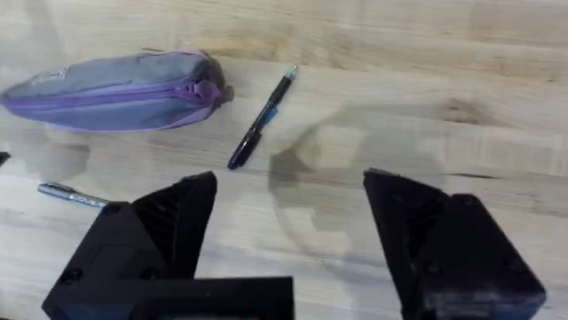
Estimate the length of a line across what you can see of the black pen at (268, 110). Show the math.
Real size ≈ 14.2 cm
Edges: (232, 169), (296, 66)
Size in pixels = √((296 − 232)² + (169 − 66)²) = 121 px
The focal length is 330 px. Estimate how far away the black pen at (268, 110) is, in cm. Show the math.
Depth = focal length × real size ÷ size in pixels = 330 × 14.2 ÷ 121 = 38.7 cm
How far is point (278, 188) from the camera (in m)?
0.39
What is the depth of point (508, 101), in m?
0.36
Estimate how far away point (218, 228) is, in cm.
40.2
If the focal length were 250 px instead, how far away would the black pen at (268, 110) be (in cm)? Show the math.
Depth = focal length × real size ÷ size in pixels = 250 × 14.2 ÷ 121 = 29.3 cm
